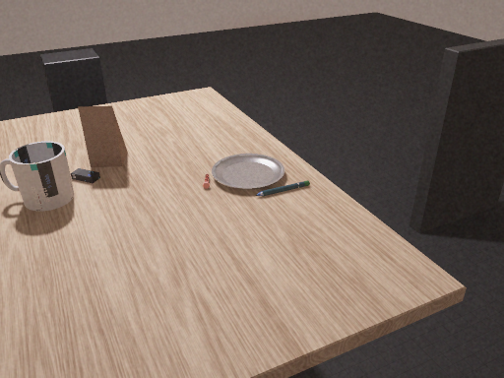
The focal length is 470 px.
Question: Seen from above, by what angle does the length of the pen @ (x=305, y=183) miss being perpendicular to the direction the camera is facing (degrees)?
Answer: 23°

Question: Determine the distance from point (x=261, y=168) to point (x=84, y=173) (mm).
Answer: 367 millimeters

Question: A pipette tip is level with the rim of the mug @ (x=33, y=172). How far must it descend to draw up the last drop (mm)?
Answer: 96 millimeters

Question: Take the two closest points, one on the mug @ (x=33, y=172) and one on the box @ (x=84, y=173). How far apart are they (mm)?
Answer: 29 millimeters

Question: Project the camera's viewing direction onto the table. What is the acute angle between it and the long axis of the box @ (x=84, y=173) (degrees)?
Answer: 68°

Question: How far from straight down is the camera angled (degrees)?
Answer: 59°

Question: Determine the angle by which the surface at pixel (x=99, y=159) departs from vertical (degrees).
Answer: 0°

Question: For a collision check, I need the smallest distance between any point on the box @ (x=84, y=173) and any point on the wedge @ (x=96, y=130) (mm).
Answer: 31 millimeters

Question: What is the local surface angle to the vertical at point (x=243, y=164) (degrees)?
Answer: 88°

